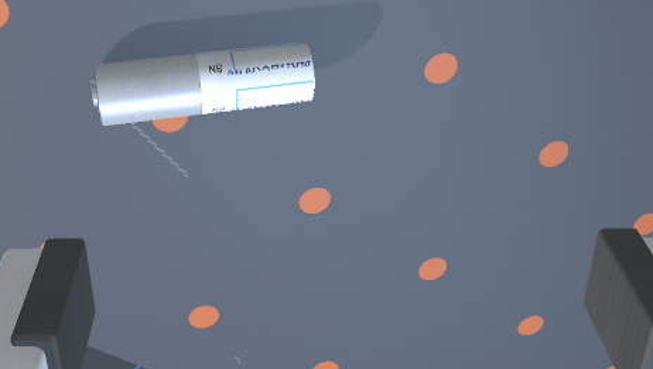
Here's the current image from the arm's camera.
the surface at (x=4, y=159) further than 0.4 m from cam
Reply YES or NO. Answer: NO.
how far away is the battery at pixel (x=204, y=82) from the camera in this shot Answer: Along the camera's viewing axis, the battery at pixel (x=204, y=82) is 0.195 m out.
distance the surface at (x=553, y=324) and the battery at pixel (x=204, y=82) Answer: The distance from the surface at (x=553, y=324) to the battery at pixel (x=204, y=82) is 0.164 m.
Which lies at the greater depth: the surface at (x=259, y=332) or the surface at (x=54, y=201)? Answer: Seen from the camera, of the surface at (x=259, y=332) and the surface at (x=54, y=201) the further one is the surface at (x=259, y=332).
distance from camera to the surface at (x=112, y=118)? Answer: The distance between the lens and the surface at (x=112, y=118) is 0.194 m.
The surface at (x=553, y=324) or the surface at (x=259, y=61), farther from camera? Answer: Out of the surface at (x=553, y=324) and the surface at (x=259, y=61), the one further from the camera is the surface at (x=553, y=324).
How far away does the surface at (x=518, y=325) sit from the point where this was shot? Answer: The depth of the surface at (x=518, y=325) is 0.298 m.
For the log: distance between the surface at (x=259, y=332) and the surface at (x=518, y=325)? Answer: distance from the surface at (x=259, y=332) to the surface at (x=518, y=325) is roughly 0.089 m
